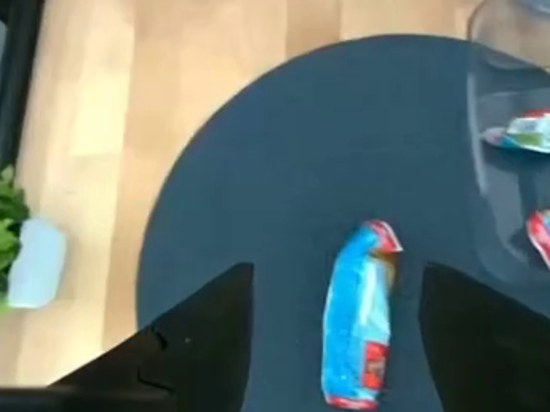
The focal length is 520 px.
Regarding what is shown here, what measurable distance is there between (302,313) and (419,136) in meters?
0.156

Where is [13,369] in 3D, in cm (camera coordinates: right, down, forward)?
(-20.0, 12.5, 40.3)

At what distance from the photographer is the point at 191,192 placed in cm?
41.0

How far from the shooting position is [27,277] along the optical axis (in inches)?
14.46

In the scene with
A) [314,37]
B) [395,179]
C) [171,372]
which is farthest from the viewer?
[314,37]

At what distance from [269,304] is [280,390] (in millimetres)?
289

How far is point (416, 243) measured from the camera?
0.360 meters

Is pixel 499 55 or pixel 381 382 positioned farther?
pixel 499 55

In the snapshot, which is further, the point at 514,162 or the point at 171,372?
the point at 514,162

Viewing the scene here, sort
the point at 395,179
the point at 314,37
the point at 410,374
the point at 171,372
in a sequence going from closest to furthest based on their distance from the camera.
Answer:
the point at 171,372 < the point at 410,374 < the point at 395,179 < the point at 314,37

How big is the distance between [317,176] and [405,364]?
14.7cm

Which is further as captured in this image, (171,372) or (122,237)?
(122,237)

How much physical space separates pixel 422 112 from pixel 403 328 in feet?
0.526

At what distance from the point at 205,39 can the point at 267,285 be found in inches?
15.85

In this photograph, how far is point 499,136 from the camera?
1.203 feet

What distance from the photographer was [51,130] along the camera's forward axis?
1.523 ft

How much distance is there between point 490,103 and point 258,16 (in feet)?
0.686

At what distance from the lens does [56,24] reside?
49.9 cm

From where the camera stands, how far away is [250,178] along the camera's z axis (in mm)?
403

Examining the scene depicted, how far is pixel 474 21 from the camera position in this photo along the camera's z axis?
1.314ft

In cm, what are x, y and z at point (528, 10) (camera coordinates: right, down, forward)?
(19.8, -15.3, 39.1)

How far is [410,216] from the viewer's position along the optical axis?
366 millimetres

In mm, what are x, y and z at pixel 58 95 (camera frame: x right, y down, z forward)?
(-197, -101, 474)
